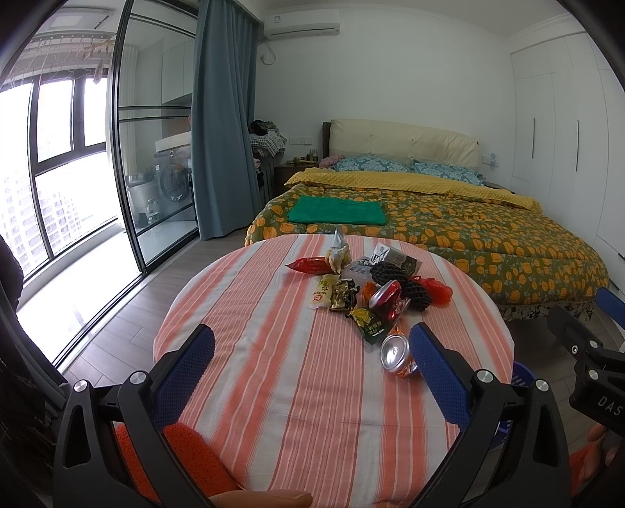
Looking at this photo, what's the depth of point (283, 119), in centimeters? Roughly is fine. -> 238 cm
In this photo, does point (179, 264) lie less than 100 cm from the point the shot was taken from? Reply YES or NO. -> NO
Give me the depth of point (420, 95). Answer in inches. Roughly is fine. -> 75 in
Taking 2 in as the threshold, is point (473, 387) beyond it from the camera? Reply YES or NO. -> YES
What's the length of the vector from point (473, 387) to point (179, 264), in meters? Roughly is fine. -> 1.81 m
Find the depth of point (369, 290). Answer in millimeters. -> 417 mm
